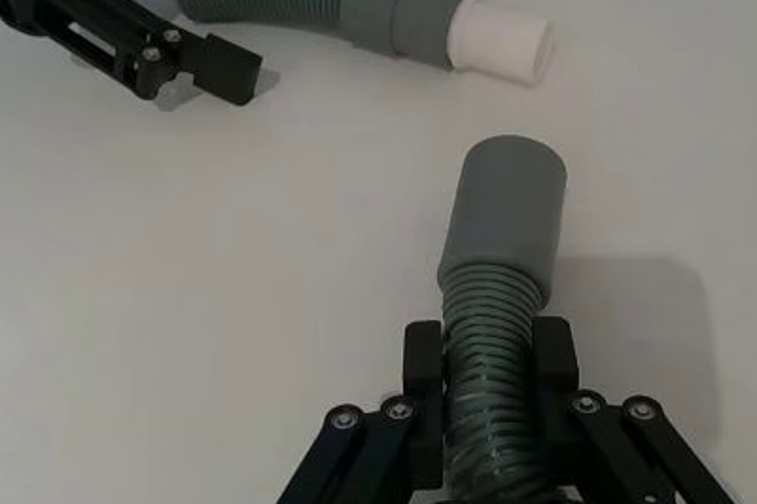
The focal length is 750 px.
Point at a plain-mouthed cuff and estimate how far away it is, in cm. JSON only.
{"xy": [502, 213], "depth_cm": 17.5}
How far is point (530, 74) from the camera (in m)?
0.221
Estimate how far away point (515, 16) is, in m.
0.218
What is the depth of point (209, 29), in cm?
24.9
